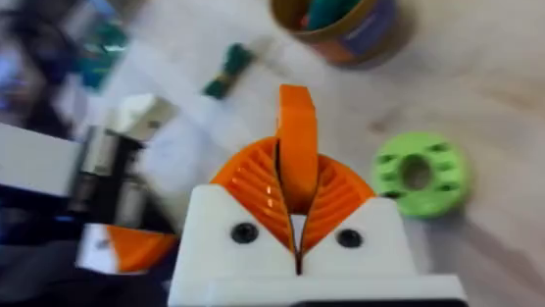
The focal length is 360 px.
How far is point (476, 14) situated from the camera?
395 millimetres

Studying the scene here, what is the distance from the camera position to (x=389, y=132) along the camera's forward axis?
16.16 inches

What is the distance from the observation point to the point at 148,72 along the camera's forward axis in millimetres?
783

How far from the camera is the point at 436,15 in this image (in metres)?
0.424

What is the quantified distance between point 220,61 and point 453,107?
41.2 cm

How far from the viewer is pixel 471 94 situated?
36.8cm

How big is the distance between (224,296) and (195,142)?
1.740 feet

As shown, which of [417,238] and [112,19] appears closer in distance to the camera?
[417,238]

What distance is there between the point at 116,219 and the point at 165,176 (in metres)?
0.254

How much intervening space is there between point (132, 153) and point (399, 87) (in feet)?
1.051

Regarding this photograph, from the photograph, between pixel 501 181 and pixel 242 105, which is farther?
pixel 242 105

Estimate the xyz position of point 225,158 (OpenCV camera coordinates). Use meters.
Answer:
(-0.072, 0.007, 0.559)

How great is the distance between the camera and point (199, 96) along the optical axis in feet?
2.129

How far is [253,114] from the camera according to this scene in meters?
0.553

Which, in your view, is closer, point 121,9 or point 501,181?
point 501,181

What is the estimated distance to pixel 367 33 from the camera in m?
0.384

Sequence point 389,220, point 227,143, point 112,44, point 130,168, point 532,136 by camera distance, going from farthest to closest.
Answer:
point 112,44 > point 227,143 > point 130,168 > point 532,136 > point 389,220

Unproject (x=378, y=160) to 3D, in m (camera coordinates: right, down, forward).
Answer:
(0.116, 0.007, 0.386)

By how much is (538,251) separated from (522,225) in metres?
0.024

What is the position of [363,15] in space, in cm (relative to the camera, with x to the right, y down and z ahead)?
(9.5, -14.5, 36.7)

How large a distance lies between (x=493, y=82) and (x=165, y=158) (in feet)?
1.711

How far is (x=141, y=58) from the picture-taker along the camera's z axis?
2.688 feet

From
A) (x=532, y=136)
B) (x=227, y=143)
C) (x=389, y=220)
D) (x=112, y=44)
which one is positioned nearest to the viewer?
(x=389, y=220)
